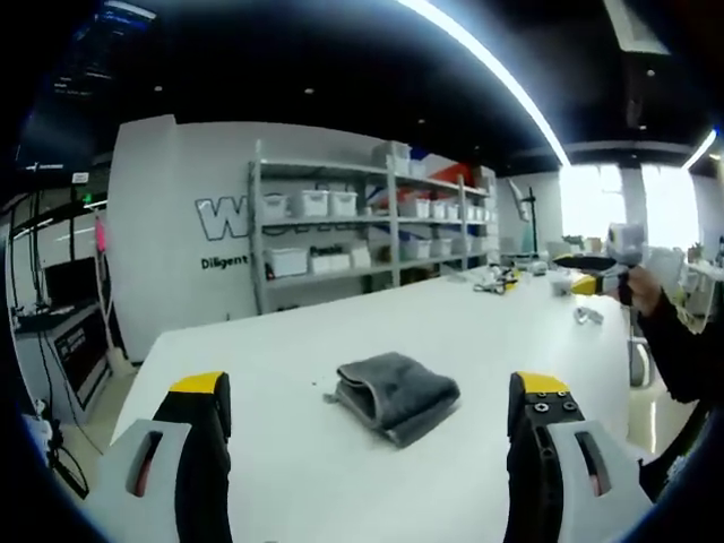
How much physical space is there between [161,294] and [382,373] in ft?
8.37

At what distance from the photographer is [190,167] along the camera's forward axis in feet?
6.21

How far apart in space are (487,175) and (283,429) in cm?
564.6

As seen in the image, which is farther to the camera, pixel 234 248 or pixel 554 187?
pixel 554 187

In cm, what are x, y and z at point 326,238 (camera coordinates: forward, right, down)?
(297.7, -50.0, -40.7)

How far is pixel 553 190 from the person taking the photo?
4288 millimetres

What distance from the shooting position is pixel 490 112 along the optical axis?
2545mm

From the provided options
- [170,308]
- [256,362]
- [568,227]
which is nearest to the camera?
[256,362]

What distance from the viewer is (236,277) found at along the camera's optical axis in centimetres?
236.0

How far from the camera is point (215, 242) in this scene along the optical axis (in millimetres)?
2186

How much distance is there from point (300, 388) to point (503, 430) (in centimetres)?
40.2

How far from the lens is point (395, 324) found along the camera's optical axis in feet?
2.67

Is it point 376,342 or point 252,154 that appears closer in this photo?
point 376,342

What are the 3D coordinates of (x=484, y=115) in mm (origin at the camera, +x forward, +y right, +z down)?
(2651, 1734, -2257)

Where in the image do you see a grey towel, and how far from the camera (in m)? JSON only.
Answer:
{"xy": [396, 391], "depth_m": 0.346}

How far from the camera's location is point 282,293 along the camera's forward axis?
8.632 ft

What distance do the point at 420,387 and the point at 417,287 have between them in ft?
3.39

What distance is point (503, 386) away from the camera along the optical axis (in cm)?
38.7
